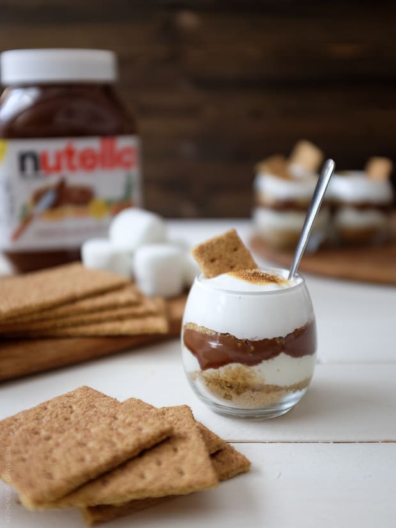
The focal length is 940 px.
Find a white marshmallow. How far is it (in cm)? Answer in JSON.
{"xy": [136, 229], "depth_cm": 62.6}
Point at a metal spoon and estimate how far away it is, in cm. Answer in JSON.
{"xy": [312, 213], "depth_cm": 44.0}
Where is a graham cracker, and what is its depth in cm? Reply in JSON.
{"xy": [153, 467], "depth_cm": 37.2}
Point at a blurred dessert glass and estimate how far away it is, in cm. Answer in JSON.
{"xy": [289, 198], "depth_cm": 72.6}
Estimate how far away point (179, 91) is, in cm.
90.0
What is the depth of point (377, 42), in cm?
86.6
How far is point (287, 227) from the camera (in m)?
0.736
